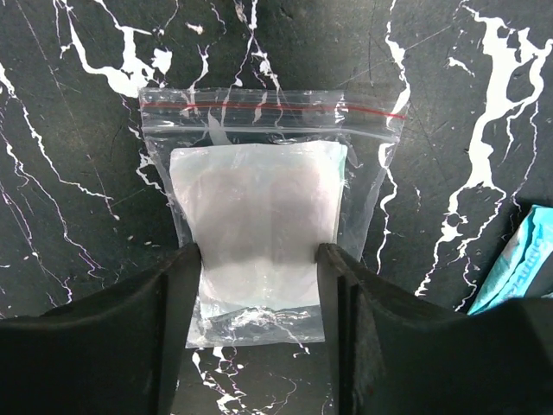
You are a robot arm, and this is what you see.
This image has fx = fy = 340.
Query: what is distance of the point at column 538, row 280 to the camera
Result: 17.1 centimeters
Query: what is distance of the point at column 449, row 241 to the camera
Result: 15.6 centimeters
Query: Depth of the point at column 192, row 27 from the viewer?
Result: 10.7 centimeters
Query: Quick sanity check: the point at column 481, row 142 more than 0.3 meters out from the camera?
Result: no
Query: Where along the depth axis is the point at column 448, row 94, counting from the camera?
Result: 12.0 centimeters
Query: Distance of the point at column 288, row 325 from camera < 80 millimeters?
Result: no
